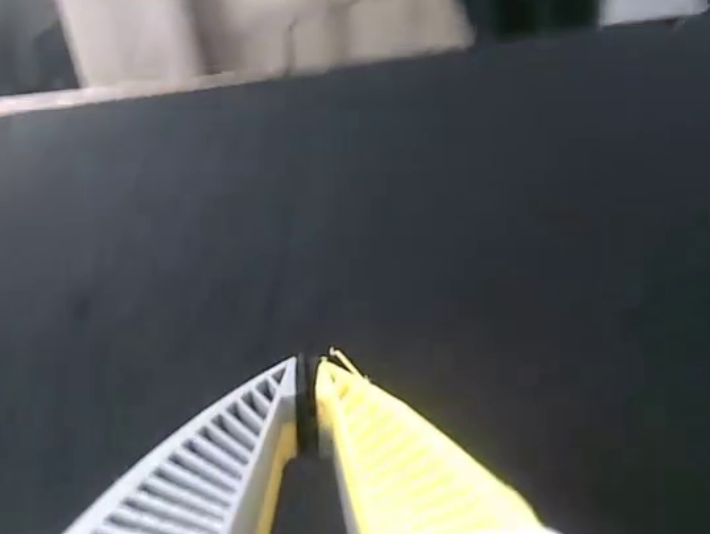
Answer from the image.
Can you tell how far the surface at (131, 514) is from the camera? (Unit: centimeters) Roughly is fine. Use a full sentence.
The estimated depth of the surface at (131, 514) from the camera is 8 cm.
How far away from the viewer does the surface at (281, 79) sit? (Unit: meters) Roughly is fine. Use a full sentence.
From the lens, the surface at (281, 79) is about 0.41 m away.
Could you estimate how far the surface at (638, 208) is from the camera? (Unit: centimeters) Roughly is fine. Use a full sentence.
Relative to the camera, the surface at (638, 208) sits at a depth of 28 cm.
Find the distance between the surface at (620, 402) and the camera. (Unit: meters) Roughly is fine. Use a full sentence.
Relative to the camera, the surface at (620, 402) sits at a depth of 0.23 m.
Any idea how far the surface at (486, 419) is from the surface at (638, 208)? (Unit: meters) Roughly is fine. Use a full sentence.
The real-world distance between the surface at (486, 419) and the surface at (638, 208) is approximately 0.13 m.
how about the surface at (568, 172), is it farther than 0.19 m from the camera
Yes.
